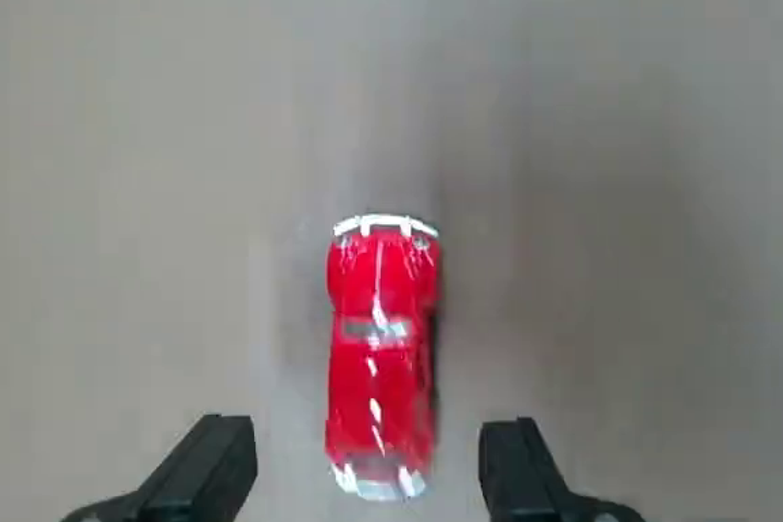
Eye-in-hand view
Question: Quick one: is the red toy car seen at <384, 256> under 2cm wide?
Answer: nope

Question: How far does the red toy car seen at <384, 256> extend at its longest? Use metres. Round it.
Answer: 0.12

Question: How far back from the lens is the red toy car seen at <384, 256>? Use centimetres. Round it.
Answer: 20

